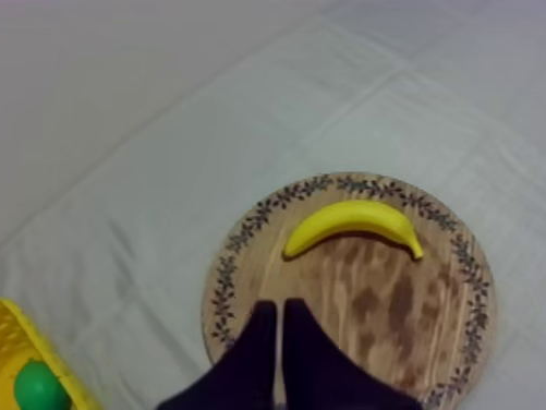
In this picture, how far from the camera is the point at (441, 137)?
about 514 millimetres
How distant is the board at (384, 317) from the point at (259, 51)?
about 446 millimetres
distance from camera to the board at (384, 317)?
about 406 millimetres
